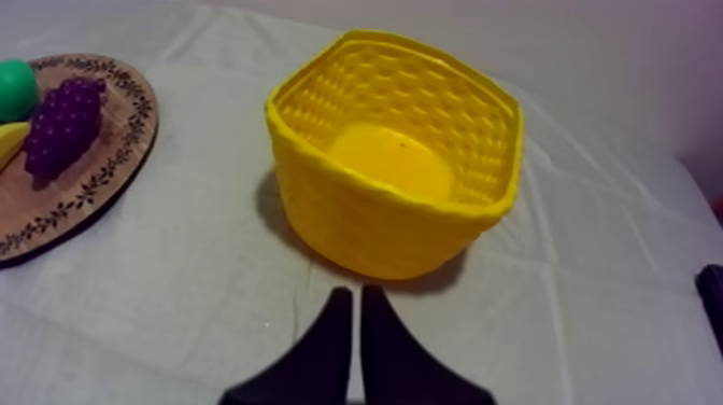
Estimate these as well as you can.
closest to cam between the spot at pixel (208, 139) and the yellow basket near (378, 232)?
The yellow basket near (378, 232).

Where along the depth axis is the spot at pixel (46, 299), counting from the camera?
Approximately 223 mm.

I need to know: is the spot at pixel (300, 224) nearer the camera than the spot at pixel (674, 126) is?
Yes.

